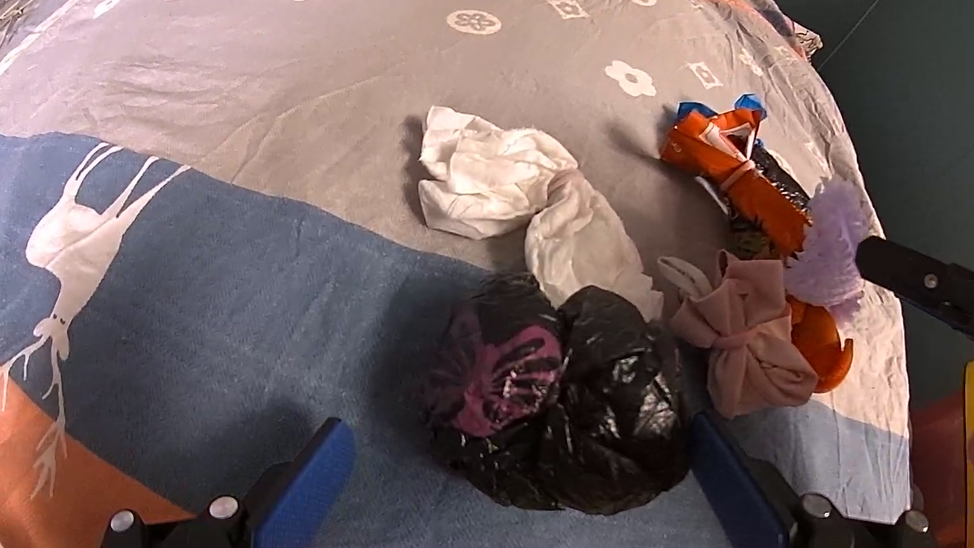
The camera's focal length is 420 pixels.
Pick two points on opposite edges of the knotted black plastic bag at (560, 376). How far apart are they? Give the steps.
True size ≈ 6.2 cm
Opposite edges: (550, 509), (567, 301)
Size in pixels = sqrt((567 - 550)^2 + (509 - 301)^2) = 209 px
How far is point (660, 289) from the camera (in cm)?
19.8
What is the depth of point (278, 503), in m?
0.069
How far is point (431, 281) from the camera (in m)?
0.165
